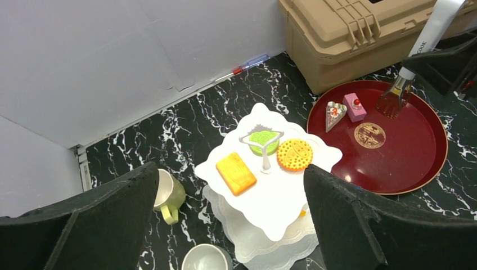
What's the depth to the green round biscuit at x=260, y=137?
a: 734 millimetres
b: 352 millimetres
c: 81 millimetres
d: 169 millimetres
=> b: 352 millimetres
Along the approach vector, what's the offset from the TCP to the pale yellow-green mug at x=171, y=192?
a: 150 millimetres
b: 51 millimetres
c: 87 millimetres
d: 30 millimetres
=> a: 150 millimetres
The distance from the gripper fingertips to the orange rectangular pastry at x=237, y=175 is what?
a: 184 millimetres
b: 325 millimetres
c: 104 millimetres
d: 575 millimetres
=> a: 184 millimetres
I'm aiming for the pale yellow-green mug at x=171, y=192: left or right from here?
a: left
b: right
=> a: left
how much left or right till im lined up with the green round biscuit at x=260, y=137
a: 41 millimetres to the left
b: 41 millimetres to the right
=> b: 41 millimetres to the right
